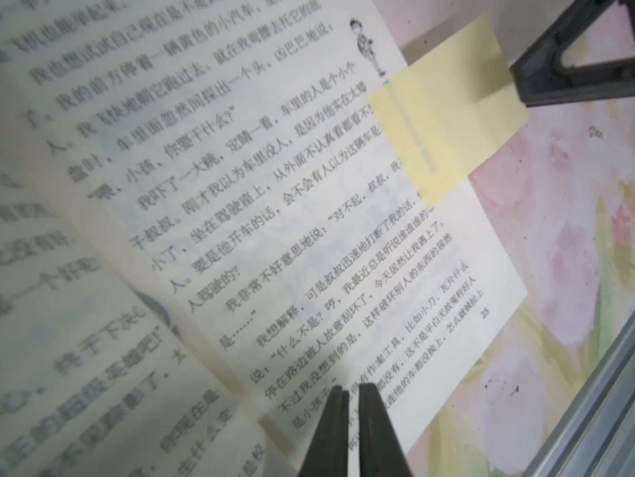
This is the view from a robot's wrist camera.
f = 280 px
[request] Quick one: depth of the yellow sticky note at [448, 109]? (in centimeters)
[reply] 12.4 cm
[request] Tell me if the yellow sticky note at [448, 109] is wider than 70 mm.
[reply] no
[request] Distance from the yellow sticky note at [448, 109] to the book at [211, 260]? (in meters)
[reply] 0.112 m
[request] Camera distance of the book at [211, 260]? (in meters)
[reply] 0.090 m
